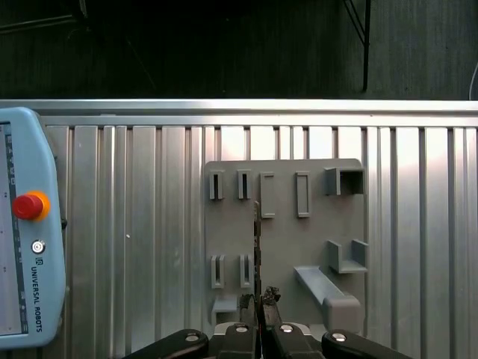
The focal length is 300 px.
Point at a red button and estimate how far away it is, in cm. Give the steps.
Position in the image: (27, 206)
Edge pixels: (27, 194), (27, 219)
Size in pixels = 219 - 194 = 25 px
Actual size ≈ 2.8 cm
Distance from the camera = focal length · actual size / size in pixels = 300 · 2.8 / 25 = 33.6 cm
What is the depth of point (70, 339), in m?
0.39
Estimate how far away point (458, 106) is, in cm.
40.0
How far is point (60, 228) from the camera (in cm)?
36.1
